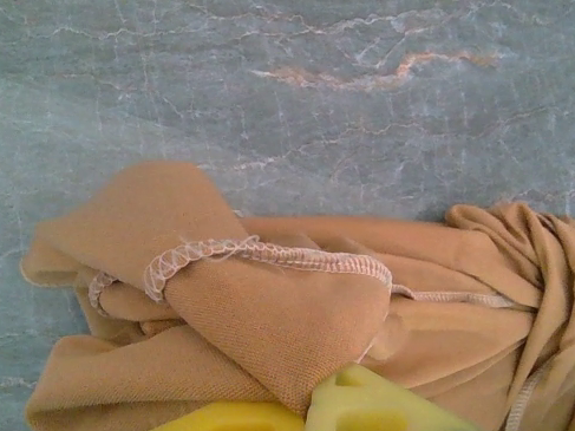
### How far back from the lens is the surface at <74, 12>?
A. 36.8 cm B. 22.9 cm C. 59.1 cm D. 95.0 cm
B. 22.9 cm

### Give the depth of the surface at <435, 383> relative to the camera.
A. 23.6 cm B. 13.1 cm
A. 23.6 cm

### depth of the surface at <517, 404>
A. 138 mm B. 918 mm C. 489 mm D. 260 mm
D. 260 mm

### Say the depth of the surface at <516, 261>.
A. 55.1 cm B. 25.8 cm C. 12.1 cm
B. 25.8 cm

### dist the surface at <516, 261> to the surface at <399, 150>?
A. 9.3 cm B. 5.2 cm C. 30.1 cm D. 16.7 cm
A. 9.3 cm

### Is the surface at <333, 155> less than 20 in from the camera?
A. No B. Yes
B. Yes

